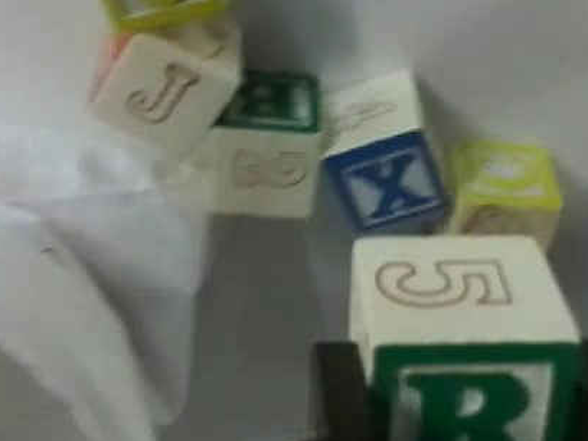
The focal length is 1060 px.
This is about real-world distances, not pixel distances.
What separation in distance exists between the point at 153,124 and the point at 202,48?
0.024 metres

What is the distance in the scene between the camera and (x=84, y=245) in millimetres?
305

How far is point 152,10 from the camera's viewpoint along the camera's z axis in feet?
0.853

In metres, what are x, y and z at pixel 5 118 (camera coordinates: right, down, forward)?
(-0.086, -0.030, 0.313)

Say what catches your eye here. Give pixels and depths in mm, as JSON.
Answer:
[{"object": "white bag", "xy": [29, 275], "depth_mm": 241}]

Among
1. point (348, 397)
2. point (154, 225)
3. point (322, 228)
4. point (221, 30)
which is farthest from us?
point (322, 228)

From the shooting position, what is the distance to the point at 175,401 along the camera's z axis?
34.1cm

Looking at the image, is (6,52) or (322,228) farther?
(322,228)

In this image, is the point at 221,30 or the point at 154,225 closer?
the point at 221,30

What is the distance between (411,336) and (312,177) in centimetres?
14.7

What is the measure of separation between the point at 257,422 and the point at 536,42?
7.36 inches

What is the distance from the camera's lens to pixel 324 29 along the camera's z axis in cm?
29.7

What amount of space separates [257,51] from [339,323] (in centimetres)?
11.3

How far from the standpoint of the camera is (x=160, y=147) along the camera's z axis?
0.944ft

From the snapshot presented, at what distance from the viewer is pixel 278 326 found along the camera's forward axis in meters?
0.374

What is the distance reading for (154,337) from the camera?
12.79 inches

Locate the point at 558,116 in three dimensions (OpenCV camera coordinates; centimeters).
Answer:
(7.8, -3.1, 31.8)

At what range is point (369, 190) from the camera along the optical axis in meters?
0.297
